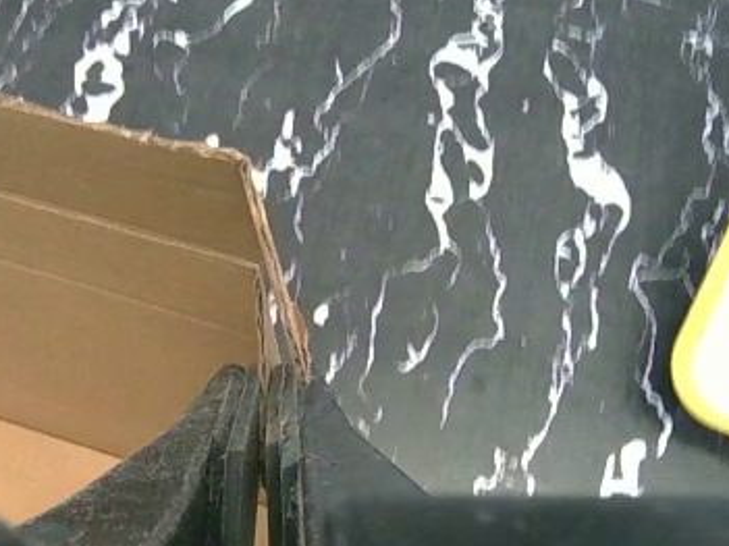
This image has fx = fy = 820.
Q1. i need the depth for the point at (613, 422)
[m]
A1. 0.293

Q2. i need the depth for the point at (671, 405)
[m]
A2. 0.295

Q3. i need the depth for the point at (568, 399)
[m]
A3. 0.297

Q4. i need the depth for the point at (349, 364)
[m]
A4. 0.305

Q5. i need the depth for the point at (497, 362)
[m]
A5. 0.303

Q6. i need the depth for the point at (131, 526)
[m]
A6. 0.074

